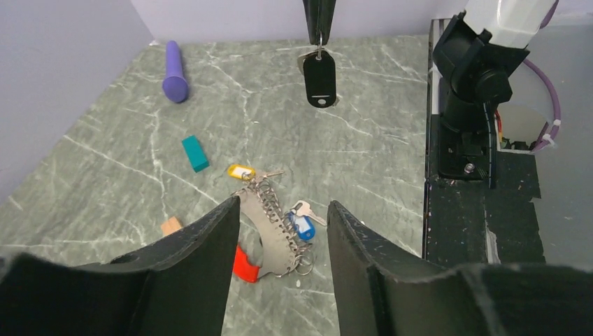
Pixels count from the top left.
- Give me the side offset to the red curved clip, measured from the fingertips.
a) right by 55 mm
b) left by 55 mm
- b
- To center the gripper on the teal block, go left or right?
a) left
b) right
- a
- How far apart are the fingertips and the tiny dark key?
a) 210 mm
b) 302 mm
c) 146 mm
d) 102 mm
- d
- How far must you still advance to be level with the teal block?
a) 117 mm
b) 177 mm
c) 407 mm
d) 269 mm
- d
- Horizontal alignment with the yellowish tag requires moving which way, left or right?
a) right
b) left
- b
